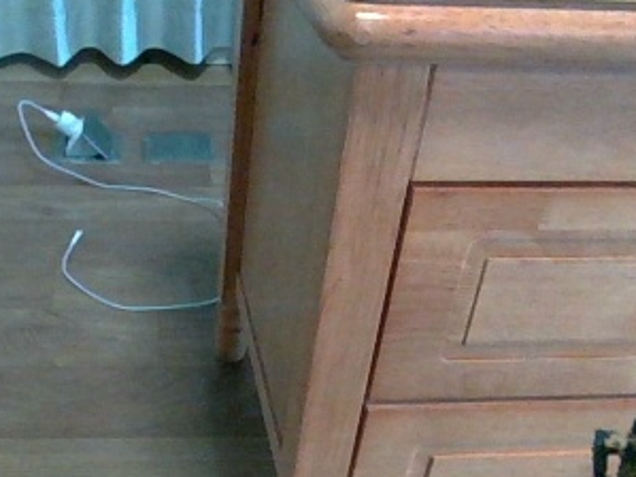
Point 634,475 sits 0.102 metres from the camera.
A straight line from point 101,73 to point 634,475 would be 1.750 metres long.
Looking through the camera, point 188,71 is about 1.754 metres away.
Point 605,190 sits 0.475 metres from the camera.
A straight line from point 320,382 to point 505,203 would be 0.146 metres long.
